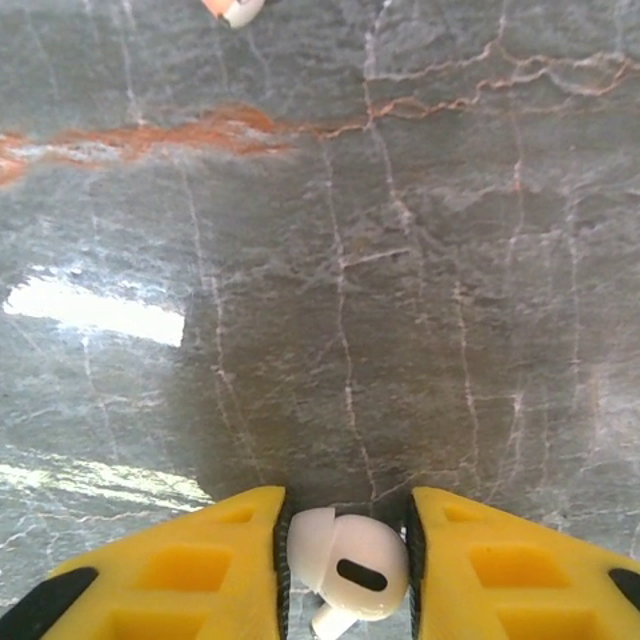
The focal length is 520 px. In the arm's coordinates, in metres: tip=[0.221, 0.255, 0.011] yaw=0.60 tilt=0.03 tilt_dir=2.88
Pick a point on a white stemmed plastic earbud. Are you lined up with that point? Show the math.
White stemmed plastic earbud: at (350, 559)
Spot straight below the gripper: (352, 511)
Error right in the image ≈ -0.001 m
Error up in the image ≈ 0.002 m
Image right, in the arm's axes = (cos(yaw), sin(yaw)) = (cos(0.60), sin(0.60)) = (0.825, 0.565)
Image up, in the arm's axes = (-sin(yaw), cos(yaw)) = (-0.565, 0.825)
Move = error right * image right + error up * image up = -0.001 * (0.825, 0.565) + 0.002 * (-0.565, 0.825) = (-0.002, 0.001) m
Target = tip + move = (0.221, 0.255) + (-0.002, 0.001) = (0.219, 0.256) m
Length of the move = sqrt((-0.002)^2 + 0.001^2) = 0.002 m
Lined up (within 0.02 m)? 0.002 < 0.02, so yes
